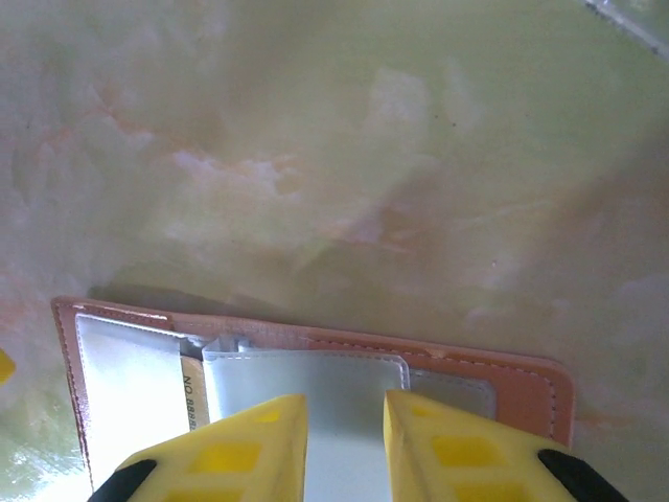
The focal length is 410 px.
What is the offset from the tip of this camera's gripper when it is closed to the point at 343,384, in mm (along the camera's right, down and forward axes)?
(0, -4, 7)

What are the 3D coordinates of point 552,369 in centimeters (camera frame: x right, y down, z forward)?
(4.3, 2.4, 8.1)

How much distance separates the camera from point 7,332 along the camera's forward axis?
0.174 m

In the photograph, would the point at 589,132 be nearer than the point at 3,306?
Yes

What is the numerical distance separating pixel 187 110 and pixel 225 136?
1.4 cm

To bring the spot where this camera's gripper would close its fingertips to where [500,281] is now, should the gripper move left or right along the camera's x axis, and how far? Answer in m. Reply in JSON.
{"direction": "right", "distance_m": 0.031}

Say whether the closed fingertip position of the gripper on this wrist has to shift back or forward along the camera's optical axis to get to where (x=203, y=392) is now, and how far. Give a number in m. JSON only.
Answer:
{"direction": "forward", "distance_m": 0.026}

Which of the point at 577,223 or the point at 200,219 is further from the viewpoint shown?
the point at 200,219

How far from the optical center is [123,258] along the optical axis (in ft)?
0.433

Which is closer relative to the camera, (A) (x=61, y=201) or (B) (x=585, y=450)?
(B) (x=585, y=450)

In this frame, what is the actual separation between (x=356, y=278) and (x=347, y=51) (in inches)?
1.98

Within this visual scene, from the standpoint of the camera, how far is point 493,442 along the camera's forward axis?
0.222ft

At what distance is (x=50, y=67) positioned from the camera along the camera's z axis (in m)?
0.130

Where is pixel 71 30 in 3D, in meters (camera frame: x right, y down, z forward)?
(-0.081, -0.067, 0.123)

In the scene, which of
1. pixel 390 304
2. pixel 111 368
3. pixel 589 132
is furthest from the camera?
pixel 111 368

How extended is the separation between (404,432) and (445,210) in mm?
44

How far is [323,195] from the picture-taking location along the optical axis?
0.316 feet

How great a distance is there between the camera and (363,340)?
97 mm

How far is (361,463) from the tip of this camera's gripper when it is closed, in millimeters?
20

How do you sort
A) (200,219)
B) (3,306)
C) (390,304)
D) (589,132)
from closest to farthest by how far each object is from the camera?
1. (589,132)
2. (390,304)
3. (200,219)
4. (3,306)

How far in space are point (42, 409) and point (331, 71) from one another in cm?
18.7

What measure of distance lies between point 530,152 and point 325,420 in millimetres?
78

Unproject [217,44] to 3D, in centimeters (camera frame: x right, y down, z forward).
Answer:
(-3.0, -5.2, 10.1)

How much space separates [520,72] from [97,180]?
0.125 meters

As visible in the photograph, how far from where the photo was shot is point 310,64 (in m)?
0.091

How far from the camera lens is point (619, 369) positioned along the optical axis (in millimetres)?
76

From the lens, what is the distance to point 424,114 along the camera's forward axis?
0.083m
